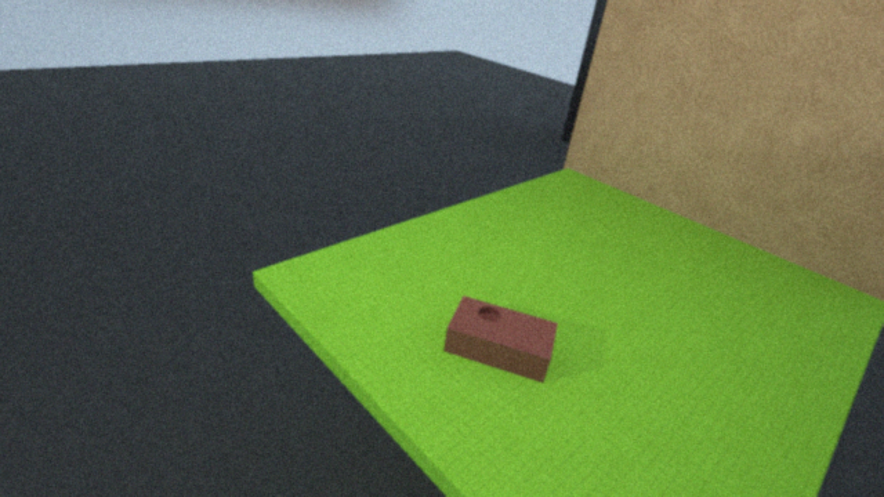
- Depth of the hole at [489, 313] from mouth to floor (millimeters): 11
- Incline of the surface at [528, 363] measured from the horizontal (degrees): 90
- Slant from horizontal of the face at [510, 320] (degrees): 0
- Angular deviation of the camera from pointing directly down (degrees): 59
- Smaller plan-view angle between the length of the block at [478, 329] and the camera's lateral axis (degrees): 18
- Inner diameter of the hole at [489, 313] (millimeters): 29
